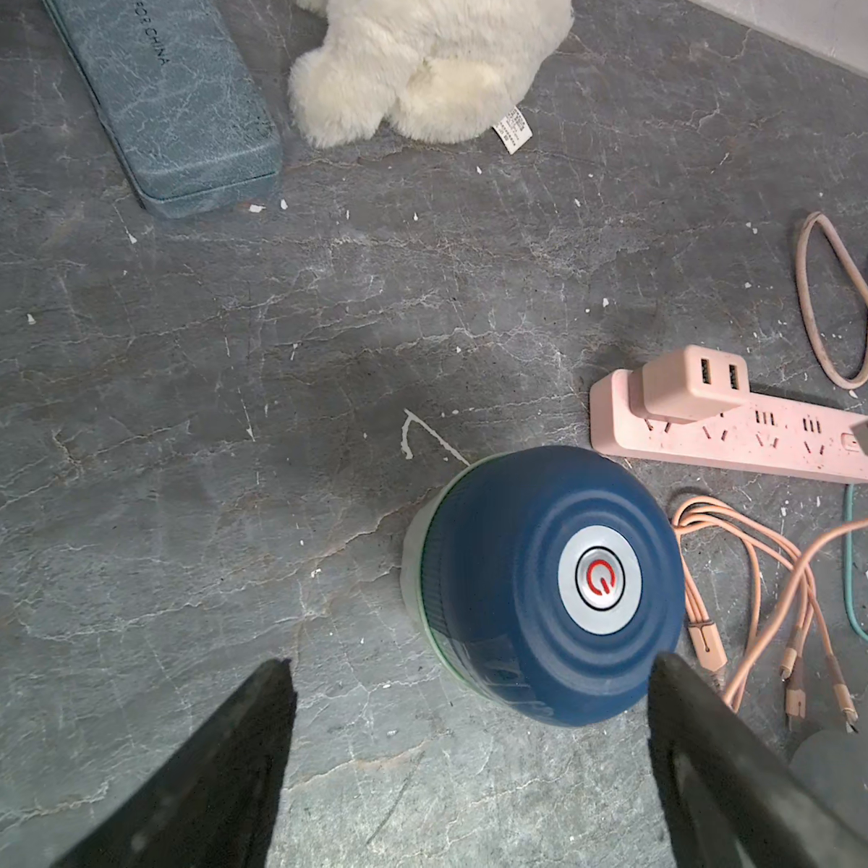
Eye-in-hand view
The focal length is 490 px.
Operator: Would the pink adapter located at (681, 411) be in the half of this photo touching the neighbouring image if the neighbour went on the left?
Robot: No
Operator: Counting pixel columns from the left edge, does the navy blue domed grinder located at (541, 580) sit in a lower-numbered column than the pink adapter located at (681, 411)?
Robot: Yes
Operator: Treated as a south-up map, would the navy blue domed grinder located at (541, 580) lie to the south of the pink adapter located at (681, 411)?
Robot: No
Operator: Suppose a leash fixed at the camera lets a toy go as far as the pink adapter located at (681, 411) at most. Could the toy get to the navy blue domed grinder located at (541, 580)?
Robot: Yes
